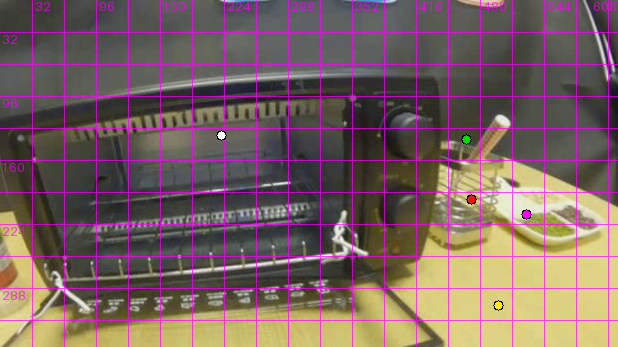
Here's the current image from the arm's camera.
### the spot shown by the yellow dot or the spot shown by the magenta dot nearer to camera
spot shown by the yellow dot

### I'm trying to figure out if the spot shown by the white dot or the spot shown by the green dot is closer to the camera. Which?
spot shown by the white dot

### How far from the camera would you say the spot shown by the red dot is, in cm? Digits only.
37.4

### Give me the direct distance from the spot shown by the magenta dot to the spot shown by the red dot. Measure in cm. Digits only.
13.9

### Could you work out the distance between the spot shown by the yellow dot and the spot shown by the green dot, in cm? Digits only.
55.5

